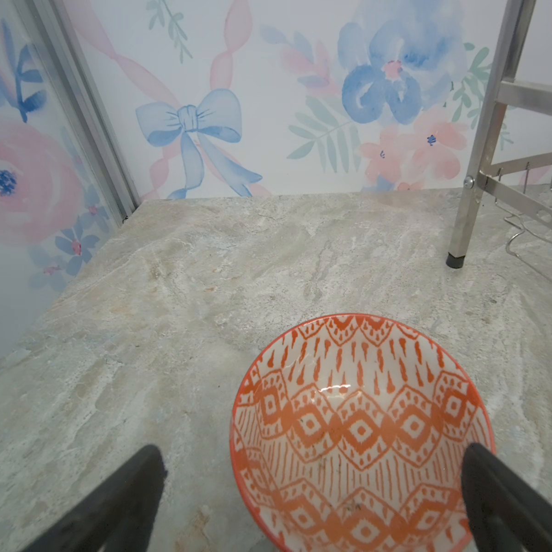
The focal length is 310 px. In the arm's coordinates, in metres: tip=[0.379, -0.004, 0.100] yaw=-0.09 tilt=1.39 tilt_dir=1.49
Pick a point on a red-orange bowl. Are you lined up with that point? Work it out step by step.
Red-orange bowl: pixel (359, 431)
Where the gripper would land if lowered vertically: (323, 545)
Gap right in the image ≈ 0.023 m
Gap up in the image ≈ 0.049 m
Image right, in the arm's axes = (cos(yaw), sin(yaw)) = (cos(-0.09), sin(-0.09)) = (0.996, -0.090)
Image up, in the arm's axes = (-sin(yaw), cos(yaw)) = (0.090, 0.996)
Move = gap right * image right + gap up * image up = 0.023 * (0.996, -0.090) + 0.049 * (0.090, 0.996) = (0.027, 0.047) m
New position = tip + move = (0.379, -0.004) + (0.027, 0.047) = (0.406, 0.043) m
Distance to move = sqrt(0.027^2 + 0.047^2) = 0.054 m
Lined up (within 0.02 m)? 0.054 >= 0.02, so no
